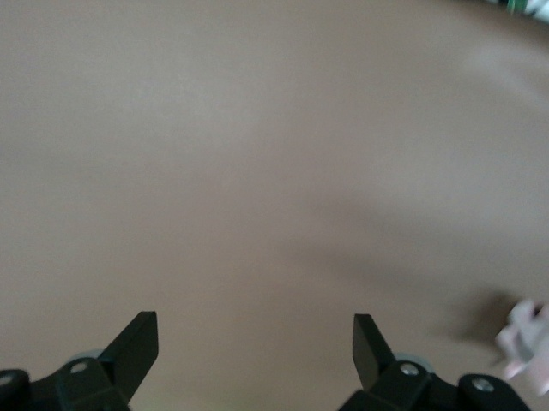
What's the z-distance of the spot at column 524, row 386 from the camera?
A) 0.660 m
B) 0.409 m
A)

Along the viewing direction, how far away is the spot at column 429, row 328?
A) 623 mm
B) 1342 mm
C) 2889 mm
A)

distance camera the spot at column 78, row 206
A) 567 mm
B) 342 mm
A)

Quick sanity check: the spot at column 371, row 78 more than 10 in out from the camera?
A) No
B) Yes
B)

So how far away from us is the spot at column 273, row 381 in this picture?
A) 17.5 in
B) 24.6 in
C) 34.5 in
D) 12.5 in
B)

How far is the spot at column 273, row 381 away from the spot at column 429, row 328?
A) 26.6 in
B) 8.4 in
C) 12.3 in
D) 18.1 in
C)

